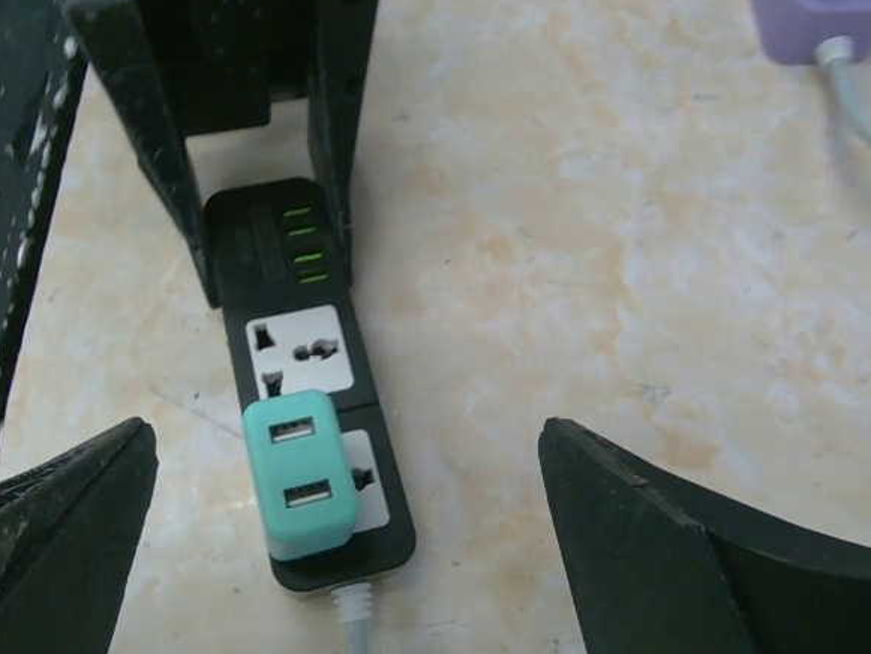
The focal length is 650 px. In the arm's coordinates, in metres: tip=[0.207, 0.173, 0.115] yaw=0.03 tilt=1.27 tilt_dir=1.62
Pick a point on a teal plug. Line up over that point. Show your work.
Teal plug: at (303, 482)
Spot straight below the gripper: (356, 465)
Error right in the picture ≈ -0.013 m
Error up in the picture ≈ -0.005 m
Picture right, in the arm's axes = (cos(yaw), sin(yaw)) = (cos(0.03), sin(0.03)) = (1.000, 0.030)
Picture up, in the arm's axes = (-sin(yaw), cos(yaw)) = (-0.030, 1.000)
Move = error right · picture right + error up · picture up = -0.013 · (1.000, 0.030) + (-0.005) · (-0.030, 1.000) = (-0.013, -0.005) m
Target = tip + move = (0.207, 0.173) + (-0.013, -0.005) = (0.194, 0.168) m
Length of the move = √((-0.013)² + (-0.005)²) = 0.014 m
Lined up before the move (within 0.02 m)? 0.014 < 0.02, so yes
